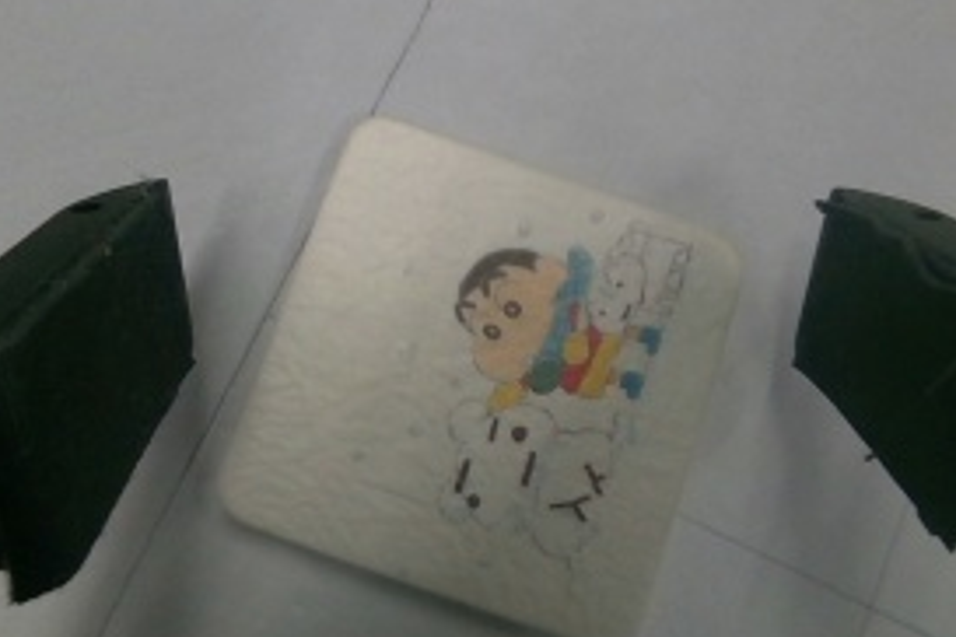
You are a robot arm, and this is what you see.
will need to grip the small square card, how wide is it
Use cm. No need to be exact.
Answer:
6
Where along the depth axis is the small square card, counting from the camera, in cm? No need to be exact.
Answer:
10
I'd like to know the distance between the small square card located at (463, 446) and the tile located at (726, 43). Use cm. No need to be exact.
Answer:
7
